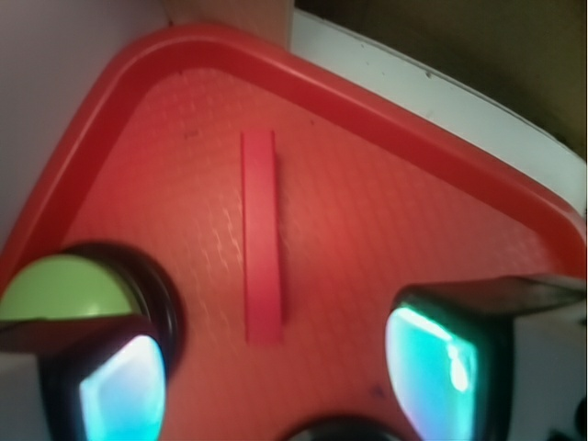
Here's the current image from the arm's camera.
Could you figure out which of the spot at pixel (x=188, y=110) and the spot at pixel (x=269, y=237) is farther away?
spot at pixel (x=188, y=110)
How far is the spot at pixel (x=14, y=60) away from the spot at pixel (x=269, y=237) in inches?
5.1
Range to the spot at pixel (x=404, y=231) in inches?
6.2
ok so the spot at pixel (x=39, y=240) and the spot at pixel (x=14, y=60), which one is further away from the camera in this shot
spot at pixel (x=39, y=240)
Compute the depth of the spot at pixel (x=171, y=115) in camera coordinates. (in inches)
6.4
Can you estimate how far the spot at pixel (x=171, y=115) is from the spot at pixel (x=188, y=110) in inches?
0.4
how far away is the spot at pixel (x=39, y=240) from the spot at pixel (x=232, y=299)
(in inches)
4.0
camera to the spot at pixel (x=232, y=299) distance pls
(in inches)
6.0
